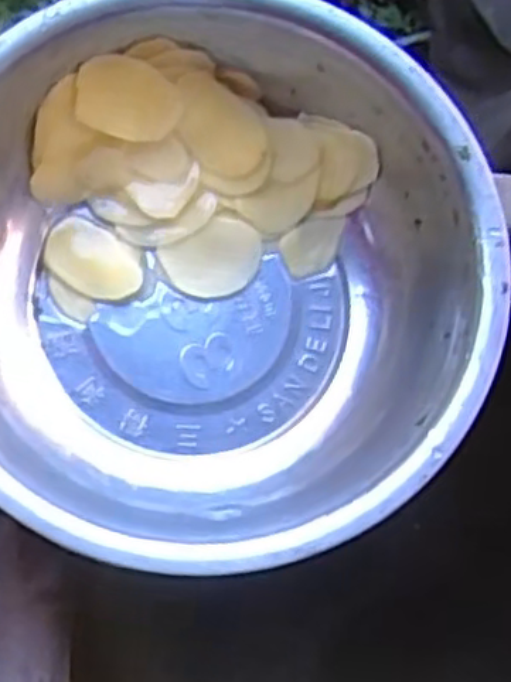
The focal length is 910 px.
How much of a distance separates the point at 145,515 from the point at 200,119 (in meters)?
0.257

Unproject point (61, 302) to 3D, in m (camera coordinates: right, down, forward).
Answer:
(-0.130, -0.026, 0.600)

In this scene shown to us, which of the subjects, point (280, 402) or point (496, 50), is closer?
point (280, 402)

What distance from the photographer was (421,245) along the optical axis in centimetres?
57.8

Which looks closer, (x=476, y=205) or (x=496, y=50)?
(x=476, y=205)

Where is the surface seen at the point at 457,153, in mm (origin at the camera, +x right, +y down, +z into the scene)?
(115, -107, 530)

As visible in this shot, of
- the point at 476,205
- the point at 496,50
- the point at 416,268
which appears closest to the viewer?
the point at 476,205

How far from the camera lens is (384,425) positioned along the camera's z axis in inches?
20.85

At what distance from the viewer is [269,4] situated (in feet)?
1.784

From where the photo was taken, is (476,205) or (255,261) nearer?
(476,205)

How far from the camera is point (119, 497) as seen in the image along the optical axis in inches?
21.35

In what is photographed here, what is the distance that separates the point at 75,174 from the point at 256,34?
146mm

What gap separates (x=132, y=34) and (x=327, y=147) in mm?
144

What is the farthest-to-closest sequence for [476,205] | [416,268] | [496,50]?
1. [496,50]
2. [416,268]
3. [476,205]

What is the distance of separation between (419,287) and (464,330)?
57 mm

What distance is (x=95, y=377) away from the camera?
0.591 m

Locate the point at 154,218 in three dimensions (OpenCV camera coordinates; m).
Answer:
(-0.068, -0.082, 0.606)

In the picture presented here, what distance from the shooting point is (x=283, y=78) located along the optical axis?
1.948 feet

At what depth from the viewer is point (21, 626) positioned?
1.797ft

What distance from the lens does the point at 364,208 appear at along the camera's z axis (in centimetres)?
59.6

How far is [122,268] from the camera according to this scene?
2.016 feet

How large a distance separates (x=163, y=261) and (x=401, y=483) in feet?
0.745

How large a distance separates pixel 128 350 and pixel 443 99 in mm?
250
